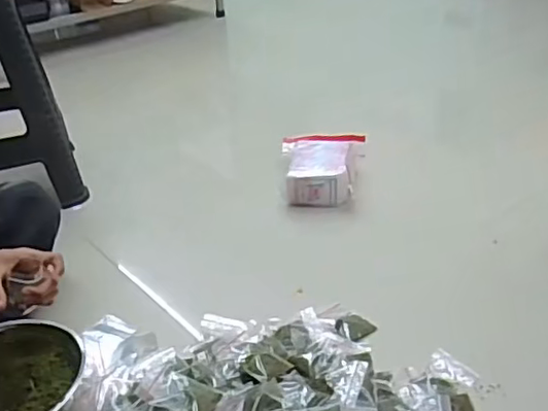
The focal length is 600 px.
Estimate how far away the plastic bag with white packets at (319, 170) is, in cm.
133.7
